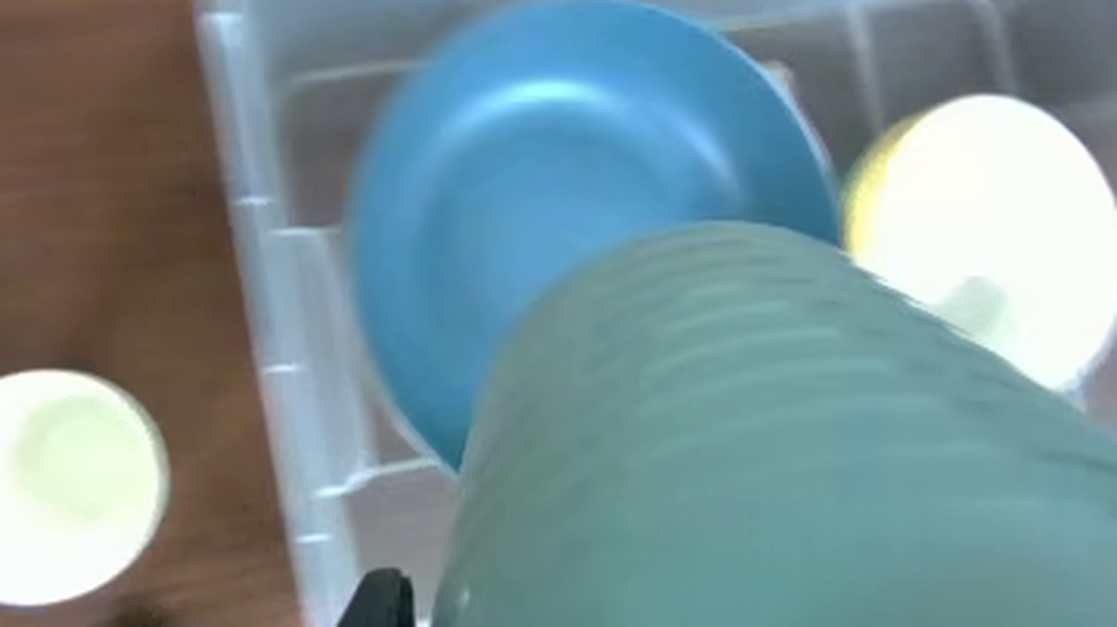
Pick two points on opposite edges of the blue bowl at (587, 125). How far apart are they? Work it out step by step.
Physical span ≈ 18.7 cm
Edges: (357, 309), (757, 72)
Apparent span = √((757 − 357)² + (309 − 72)²) = 465 px
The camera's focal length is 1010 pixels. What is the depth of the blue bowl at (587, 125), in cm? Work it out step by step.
Distance from the camera = focal length × physical span / apparent span = 1010 × 18.7 / 465 = 40.6 cm
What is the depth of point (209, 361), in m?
0.426
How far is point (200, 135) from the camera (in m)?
0.434
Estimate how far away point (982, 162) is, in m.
0.422
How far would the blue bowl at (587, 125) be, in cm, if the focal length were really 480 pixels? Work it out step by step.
Distance from the camera = focal length × physical span / apparent span = 480 × 18.7 / 465 = 19.3 cm
